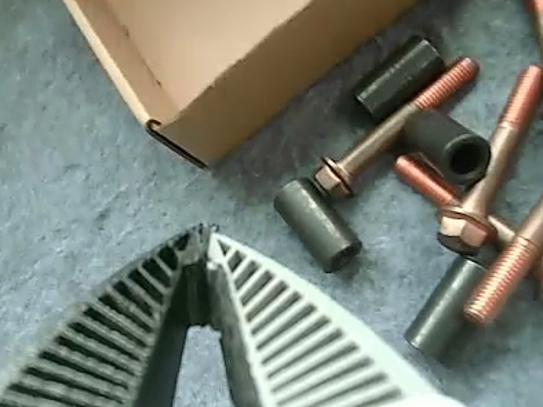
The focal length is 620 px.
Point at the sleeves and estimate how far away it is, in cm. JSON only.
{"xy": [319, 224], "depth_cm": 22.9}
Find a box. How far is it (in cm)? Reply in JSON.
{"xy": [339, 50], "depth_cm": 25.5}
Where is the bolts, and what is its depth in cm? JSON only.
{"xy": [539, 231], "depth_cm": 19.7}
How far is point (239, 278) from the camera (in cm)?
11.1
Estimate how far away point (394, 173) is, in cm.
23.6
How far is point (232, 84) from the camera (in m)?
0.23
